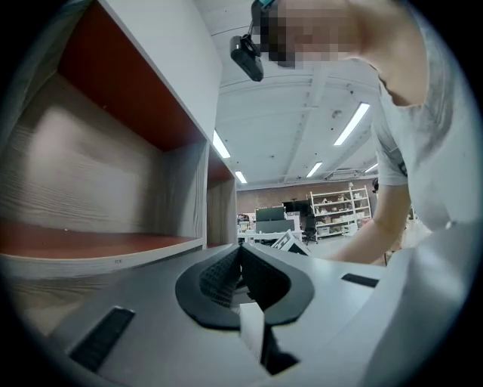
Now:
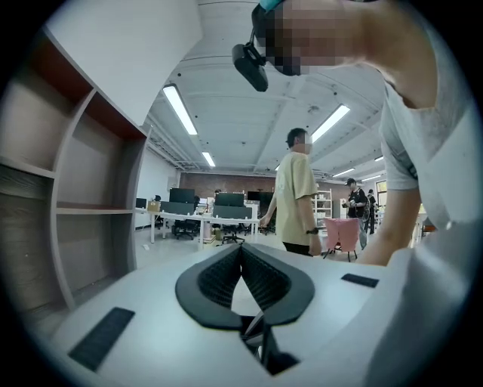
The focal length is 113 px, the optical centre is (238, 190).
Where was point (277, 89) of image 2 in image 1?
[298, 101]
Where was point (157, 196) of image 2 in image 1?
hidden
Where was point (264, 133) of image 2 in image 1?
[291, 143]
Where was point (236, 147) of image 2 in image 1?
[265, 161]
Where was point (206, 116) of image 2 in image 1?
[235, 139]
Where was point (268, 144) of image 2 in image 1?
[297, 154]
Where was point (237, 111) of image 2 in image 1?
[263, 129]
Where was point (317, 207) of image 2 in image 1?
[355, 207]
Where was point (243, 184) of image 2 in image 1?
[276, 196]
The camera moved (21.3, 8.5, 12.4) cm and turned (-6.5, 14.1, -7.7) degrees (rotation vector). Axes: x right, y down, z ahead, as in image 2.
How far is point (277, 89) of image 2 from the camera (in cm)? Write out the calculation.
Match in image 1: (298, 101)
Lens distortion: too large to triangulate
Depth ≈ 143.7 cm
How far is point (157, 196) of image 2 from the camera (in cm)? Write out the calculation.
Match in image 1: hidden, so can't triangulate
Depth ≈ 342.5 cm
